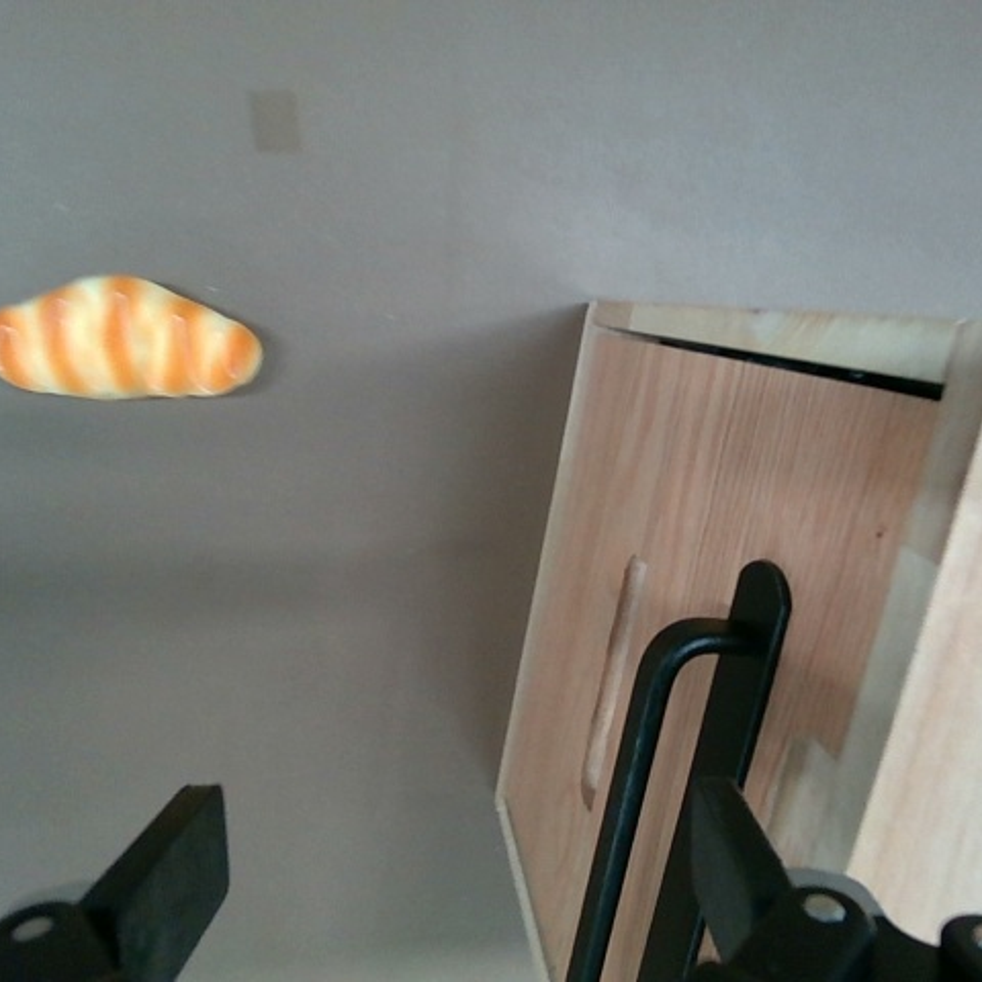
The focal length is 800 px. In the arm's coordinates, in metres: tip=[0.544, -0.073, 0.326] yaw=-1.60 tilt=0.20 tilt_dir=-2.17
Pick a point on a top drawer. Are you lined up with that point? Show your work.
Top drawer: pixel (712, 637)
Where the gripper would land: (395, 445)
Gap right in the image ≈ 0.083 m
Gap up in the image ≈ -0.010 m
Image right, in the arm's axes = (cos(yaw), sin(yaw)) = (cos(-1.60), sin(-1.60)) = (-0.029, -1.000)
Image up, in the arm's axes = (-sin(yaw), cos(yaw)) = (1.000, -0.029)
Move = gap right × image right + gap up × image up = 0.083 × (-0.029, -1.000) + (-0.010) × (1.000, -0.029) = (-0.012, -0.083) m
New position = tip + move = (0.544, -0.073) + (-0.012, -0.083) = (0.532, -0.156) m
Length of the move = √((-0.012)² + (-0.083)²) = 0.084 m
Lined up (within 0.02 m)? 0.084 ≥ 0.02, so no
